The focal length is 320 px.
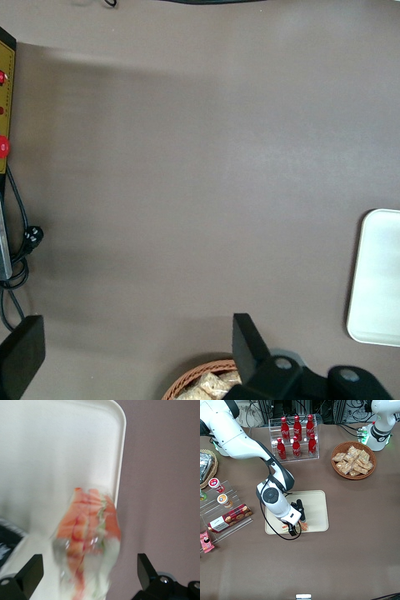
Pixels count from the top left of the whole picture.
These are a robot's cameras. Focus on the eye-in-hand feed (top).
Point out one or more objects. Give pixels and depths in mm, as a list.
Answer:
- tray (399,284): 611 mm

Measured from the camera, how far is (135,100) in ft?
1.872

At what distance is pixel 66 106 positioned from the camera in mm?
565

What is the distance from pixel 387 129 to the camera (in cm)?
59.4

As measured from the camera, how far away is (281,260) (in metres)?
0.601

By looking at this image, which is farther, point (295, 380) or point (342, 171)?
point (342, 171)

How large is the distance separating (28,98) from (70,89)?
0.259ft

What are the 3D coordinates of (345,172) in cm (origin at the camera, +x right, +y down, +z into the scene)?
(25.8, -4.8, 59.5)

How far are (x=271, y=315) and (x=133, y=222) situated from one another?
309 millimetres

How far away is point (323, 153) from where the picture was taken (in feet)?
1.940

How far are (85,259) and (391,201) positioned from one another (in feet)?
1.858

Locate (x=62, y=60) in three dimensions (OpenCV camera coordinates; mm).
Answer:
(-244, -249, 560)

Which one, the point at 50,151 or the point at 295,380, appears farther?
the point at 50,151

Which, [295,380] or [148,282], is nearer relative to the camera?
[295,380]

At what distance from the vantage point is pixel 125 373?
0.601 meters

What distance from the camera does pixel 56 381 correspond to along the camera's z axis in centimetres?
59.7

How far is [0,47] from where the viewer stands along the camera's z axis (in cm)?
49.1

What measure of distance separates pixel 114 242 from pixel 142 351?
0.215 meters
